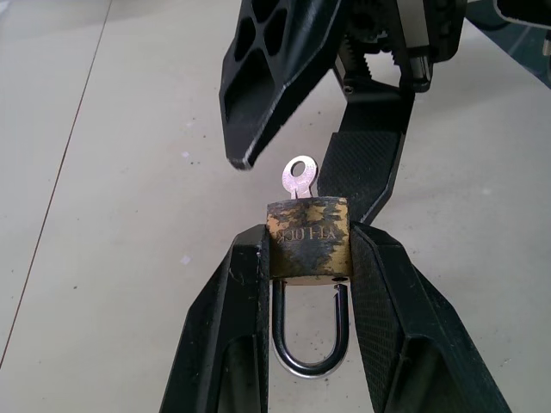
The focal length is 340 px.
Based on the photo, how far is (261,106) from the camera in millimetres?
80

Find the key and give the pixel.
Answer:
(299, 177)

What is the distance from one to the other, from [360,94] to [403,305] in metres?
0.094

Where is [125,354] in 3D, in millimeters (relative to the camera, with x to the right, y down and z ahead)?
(-76, 75, 172)

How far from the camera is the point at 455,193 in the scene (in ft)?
0.679

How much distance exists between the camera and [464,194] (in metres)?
0.206

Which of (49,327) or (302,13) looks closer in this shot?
(302,13)

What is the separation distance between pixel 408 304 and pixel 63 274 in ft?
0.693

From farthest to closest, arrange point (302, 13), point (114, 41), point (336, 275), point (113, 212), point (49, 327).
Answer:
point (114, 41), point (113, 212), point (49, 327), point (336, 275), point (302, 13)

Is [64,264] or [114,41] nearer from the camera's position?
[64,264]

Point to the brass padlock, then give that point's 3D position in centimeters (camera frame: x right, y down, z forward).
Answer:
[308, 241], at (0.9, 0.9, 9.1)

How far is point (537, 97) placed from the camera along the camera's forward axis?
0.247 m

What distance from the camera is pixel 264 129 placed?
8.3cm

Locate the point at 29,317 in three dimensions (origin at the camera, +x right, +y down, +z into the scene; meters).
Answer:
(-0.140, 0.062, 0.191)

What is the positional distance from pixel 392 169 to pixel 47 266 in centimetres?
21.1

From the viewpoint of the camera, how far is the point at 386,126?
12.3 centimetres

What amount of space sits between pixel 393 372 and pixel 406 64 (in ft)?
0.312

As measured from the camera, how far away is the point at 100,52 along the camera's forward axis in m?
0.367

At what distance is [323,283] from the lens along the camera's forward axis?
9.8cm
